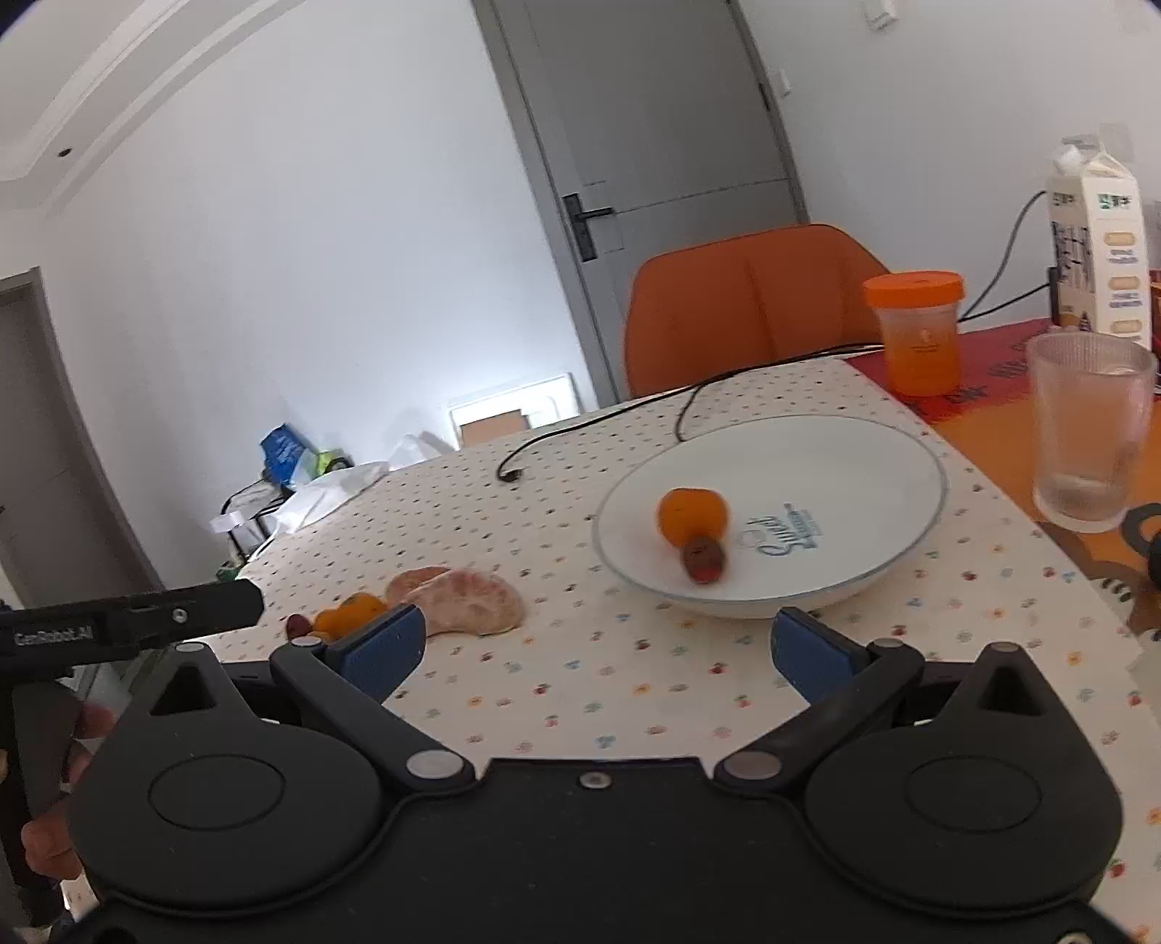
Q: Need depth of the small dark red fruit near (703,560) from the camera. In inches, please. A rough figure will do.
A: Approx. 11 inches.
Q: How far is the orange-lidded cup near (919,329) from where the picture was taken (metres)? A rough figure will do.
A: Approx. 0.41 metres.
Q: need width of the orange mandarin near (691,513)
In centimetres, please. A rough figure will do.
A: Approx. 3 centimetres.
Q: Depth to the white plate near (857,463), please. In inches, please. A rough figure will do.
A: Approx. 13 inches.
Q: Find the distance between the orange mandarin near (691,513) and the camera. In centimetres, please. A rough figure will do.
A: Approx. 31 centimetres.
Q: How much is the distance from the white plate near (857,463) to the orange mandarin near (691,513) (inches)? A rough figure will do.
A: Approx. 5 inches.
